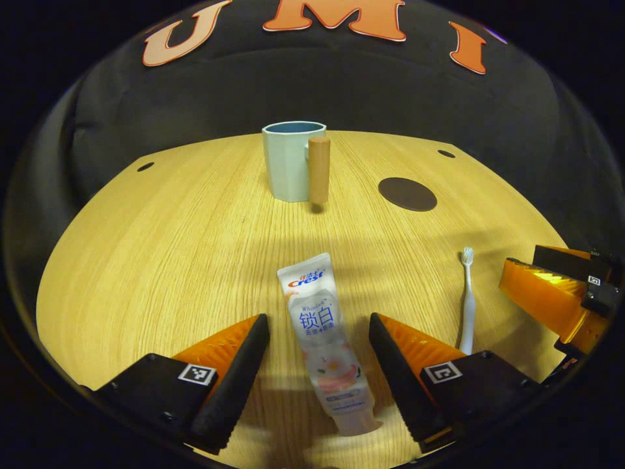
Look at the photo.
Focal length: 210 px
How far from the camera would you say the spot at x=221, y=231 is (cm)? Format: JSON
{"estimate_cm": 21.9}
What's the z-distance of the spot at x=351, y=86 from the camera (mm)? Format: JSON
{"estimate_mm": 433}
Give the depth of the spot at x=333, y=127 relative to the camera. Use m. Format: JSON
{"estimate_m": 0.537}
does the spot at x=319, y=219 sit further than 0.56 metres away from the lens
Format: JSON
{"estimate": false}
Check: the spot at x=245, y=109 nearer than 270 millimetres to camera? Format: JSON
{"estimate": false}
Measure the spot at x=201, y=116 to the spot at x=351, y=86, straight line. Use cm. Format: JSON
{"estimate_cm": 44.4}
